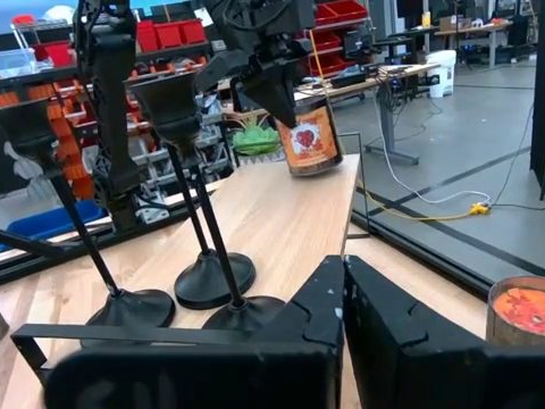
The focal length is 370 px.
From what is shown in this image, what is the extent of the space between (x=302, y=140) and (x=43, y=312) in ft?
1.635

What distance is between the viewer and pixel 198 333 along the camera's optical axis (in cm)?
21.4

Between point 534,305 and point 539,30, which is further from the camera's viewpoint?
point 539,30

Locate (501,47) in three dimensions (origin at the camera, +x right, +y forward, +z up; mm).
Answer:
(3737, 5633, 2572)

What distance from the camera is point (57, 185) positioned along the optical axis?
0.783 feet

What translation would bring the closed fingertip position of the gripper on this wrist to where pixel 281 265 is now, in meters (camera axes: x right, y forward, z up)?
(-0.012, 0.215, -0.034)

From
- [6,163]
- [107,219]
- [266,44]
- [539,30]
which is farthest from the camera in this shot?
[6,163]

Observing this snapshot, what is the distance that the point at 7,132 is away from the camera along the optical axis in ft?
0.708

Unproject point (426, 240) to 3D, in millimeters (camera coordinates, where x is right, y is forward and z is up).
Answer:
(909, 2082, -211)

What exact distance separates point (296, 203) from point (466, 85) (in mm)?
5821

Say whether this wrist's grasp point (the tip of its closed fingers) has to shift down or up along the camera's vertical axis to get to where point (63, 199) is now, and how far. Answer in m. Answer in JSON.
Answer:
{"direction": "up", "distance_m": 0.022}

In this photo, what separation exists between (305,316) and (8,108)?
224mm

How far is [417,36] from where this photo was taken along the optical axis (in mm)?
4967

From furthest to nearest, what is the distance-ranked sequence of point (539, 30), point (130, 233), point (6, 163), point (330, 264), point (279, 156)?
point (6, 163)
point (539, 30)
point (130, 233)
point (279, 156)
point (330, 264)

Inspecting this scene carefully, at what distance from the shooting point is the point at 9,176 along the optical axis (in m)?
4.155

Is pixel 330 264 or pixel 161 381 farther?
pixel 330 264

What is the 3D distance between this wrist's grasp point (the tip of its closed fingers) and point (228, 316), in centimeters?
15.6

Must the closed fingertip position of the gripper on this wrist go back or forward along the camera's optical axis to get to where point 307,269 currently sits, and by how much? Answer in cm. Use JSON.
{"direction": "forward", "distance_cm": 19.9}

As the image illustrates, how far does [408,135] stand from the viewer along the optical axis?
12.668ft

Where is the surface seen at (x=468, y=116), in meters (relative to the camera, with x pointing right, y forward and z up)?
(2.271, 4.042, 1.020)

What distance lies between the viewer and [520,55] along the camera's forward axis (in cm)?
569.1

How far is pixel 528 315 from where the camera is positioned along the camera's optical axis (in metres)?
0.299

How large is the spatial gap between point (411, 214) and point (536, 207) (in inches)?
29.46

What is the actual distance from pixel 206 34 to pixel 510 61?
19.230 ft

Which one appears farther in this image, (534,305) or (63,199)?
(534,305)

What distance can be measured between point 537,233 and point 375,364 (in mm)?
2333

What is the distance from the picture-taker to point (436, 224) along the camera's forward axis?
7.214 feet
